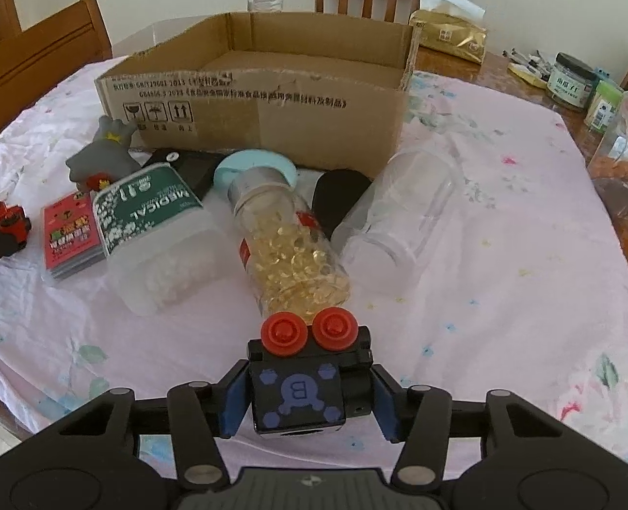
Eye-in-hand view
The spot at column 336, row 34 or the spot at column 135, row 247, which one's closer? Reply in plain English. -> In this photo, of the spot at column 135, row 247 and the spot at column 336, row 34, the one closer to the camera is the spot at column 135, row 247.
Depth estimate for the spot at column 179, row 257, please. Reply in plain English. -> In this image, the depth of the spot at column 179, row 257 is roughly 17.7 centimeters.
Give an estimate of the distance between the spot at column 135, row 247 and the spot at column 55, row 291. Reply in plain English. -> A straight line from the spot at column 135, row 247 to the spot at column 55, row 291 would be 9.3 centimeters long.
At what distance from the camera does the spot at column 55, row 291 appear? Reply in plain English. -> The camera's distance to the spot at column 55, row 291 comes out to 19.7 centimeters.
In this photo, does the spot at column 121, row 323 lie less than 9 centimeters from the point the shot was taken from? -> nope
